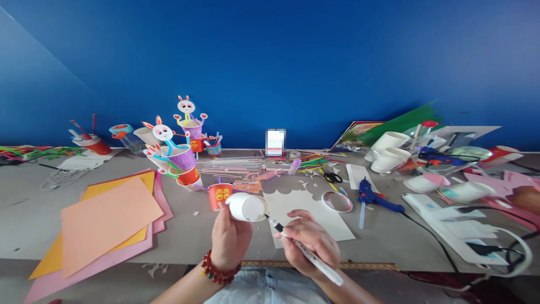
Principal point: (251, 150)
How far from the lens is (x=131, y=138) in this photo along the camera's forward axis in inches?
20.64

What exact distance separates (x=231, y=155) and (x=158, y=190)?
315 millimetres

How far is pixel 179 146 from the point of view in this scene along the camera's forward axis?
0.353 metres

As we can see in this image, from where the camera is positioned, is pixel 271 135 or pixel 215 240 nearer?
pixel 215 240

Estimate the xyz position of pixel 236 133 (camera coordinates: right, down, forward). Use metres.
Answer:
(-0.081, -0.125, 0.716)

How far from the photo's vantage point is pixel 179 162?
0.340 meters

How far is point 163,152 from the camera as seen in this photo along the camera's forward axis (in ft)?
1.108

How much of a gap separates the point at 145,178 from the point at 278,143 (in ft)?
1.755

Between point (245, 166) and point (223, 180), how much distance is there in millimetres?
117

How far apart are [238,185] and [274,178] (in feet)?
0.443

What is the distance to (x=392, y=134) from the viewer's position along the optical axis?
0.485 meters

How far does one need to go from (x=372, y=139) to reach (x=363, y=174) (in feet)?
0.700

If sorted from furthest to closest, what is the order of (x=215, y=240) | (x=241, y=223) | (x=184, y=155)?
(x=184, y=155), (x=241, y=223), (x=215, y=240)

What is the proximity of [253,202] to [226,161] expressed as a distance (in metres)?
0.364

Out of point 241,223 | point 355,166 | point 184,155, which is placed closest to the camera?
point 241,223

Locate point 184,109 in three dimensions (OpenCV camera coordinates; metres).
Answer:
(-0.218, -0.175, 0.428)

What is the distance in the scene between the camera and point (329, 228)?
357 millimetres

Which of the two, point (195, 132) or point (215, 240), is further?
point (195, 132)

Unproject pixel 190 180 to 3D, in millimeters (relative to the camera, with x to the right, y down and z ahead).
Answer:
(-184, 121, 398)

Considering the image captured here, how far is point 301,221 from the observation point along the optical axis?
0.219 m

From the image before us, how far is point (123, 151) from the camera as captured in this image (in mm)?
622

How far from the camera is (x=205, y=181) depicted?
48.1 centimetres

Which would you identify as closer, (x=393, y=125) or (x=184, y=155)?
(x=184, y=155)
